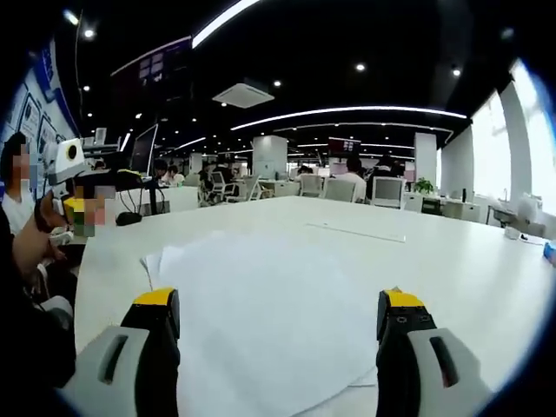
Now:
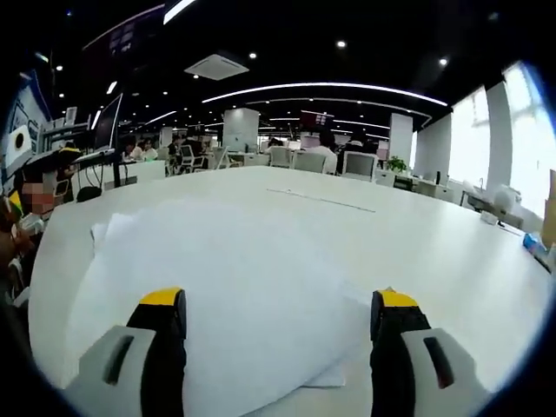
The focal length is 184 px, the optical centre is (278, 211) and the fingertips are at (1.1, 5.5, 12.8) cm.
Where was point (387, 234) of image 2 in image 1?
[414, 263]
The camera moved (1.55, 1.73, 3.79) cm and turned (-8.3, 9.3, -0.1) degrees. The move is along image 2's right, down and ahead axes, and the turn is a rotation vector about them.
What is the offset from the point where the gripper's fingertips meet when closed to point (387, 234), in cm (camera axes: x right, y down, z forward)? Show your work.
Match in image 1: (414, 263)
Lens distortion: too large to triangulate
Depth ≈ 26.7 cm
Right of the camera ≈ 18.2 cm
Down from the camera ≈ 4.0 cm
From the fingertips = (right, down, depth) - fingertips = (18.2, 4.0, 26.7) - (1.1, 5.5, 12.8) = (17.1, -1.5, 13.9) cm
Between the fingers? no
